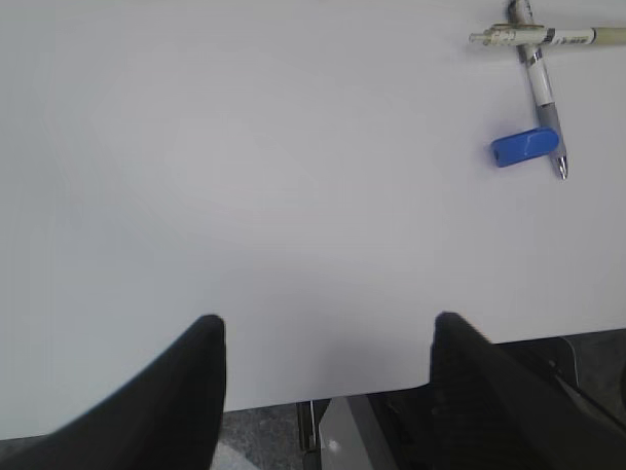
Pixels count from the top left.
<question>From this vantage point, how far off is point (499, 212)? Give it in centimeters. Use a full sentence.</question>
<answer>The distance from the camera to point (499, 212) is 37.2 cm.</answer>
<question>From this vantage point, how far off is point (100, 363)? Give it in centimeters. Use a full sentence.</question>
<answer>The distance from the camera to point (100, 363) is 35.5 cm.</answer>
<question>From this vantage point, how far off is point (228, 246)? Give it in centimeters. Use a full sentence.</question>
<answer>The distance from the camera to point (228, 246) is 35.9 cm.</answer>
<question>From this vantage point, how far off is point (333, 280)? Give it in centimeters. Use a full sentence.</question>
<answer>The distance from the camera to point (333, 280) is 36.4 cm.</answer>
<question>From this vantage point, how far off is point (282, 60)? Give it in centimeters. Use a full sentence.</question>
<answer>The distance from the camera to point (282, 60) is 35.9 cm.</answer>
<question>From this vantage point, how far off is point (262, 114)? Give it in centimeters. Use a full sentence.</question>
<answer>The distance from the camera to point (262, 114) is 35.9 cm.</answer>
